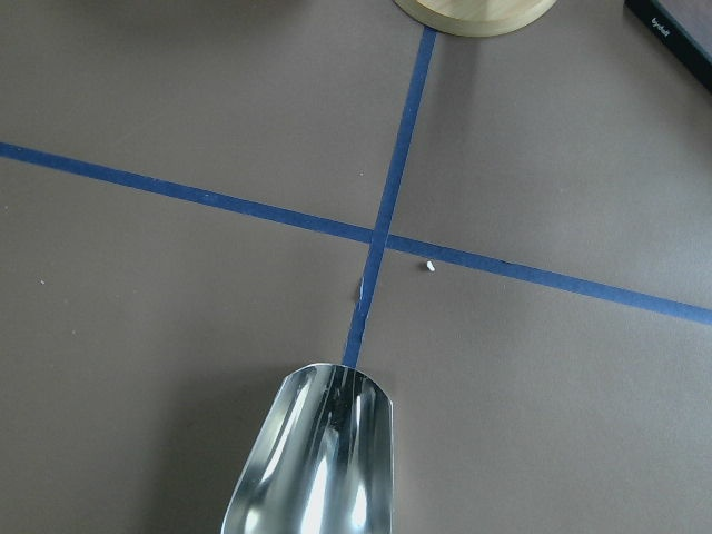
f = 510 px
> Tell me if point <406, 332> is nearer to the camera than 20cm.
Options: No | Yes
No
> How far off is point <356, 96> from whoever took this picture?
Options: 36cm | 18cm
36cm
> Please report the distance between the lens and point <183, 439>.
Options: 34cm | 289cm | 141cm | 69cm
34cm
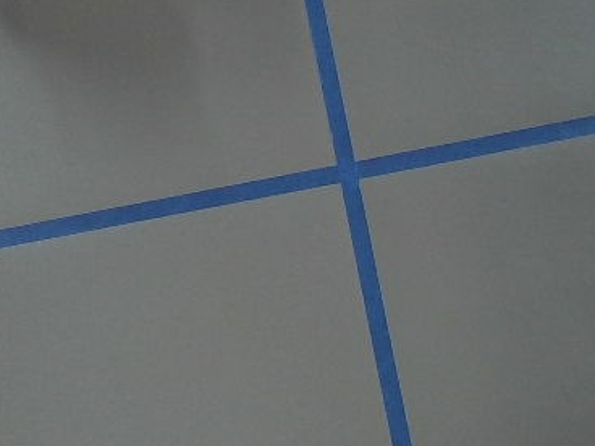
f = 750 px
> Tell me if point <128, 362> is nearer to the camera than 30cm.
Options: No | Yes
No
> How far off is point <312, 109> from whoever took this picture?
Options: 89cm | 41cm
41cm
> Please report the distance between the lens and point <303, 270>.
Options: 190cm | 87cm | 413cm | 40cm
40cm
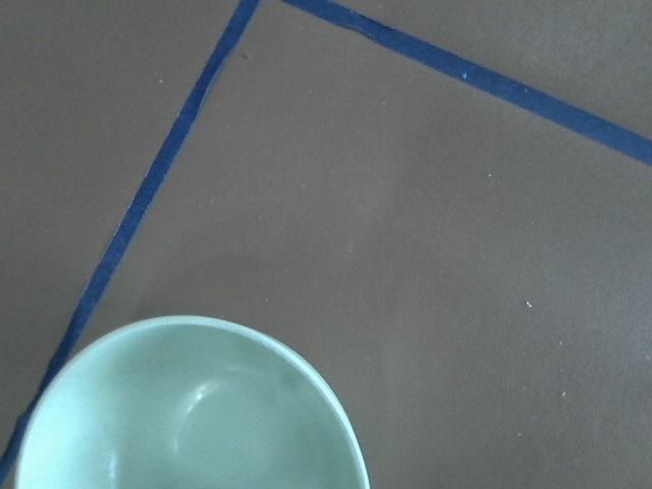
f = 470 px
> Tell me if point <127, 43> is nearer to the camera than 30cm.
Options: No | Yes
Yes
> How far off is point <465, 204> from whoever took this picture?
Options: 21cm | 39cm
21cm
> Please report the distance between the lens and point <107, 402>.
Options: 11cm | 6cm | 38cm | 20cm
20cm
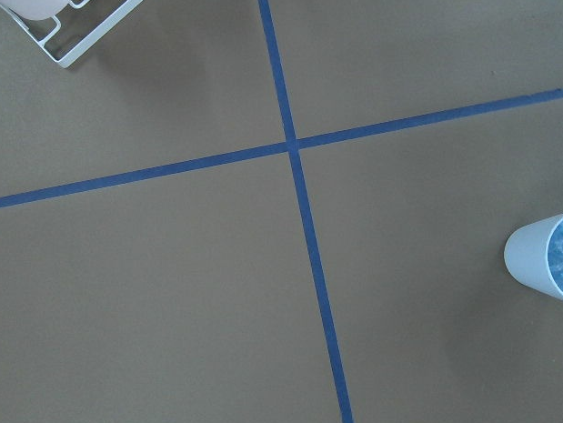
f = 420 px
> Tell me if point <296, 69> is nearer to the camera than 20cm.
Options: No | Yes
No
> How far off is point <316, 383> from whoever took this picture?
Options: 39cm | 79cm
39cm
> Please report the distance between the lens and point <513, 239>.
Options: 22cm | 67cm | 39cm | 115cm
39cm
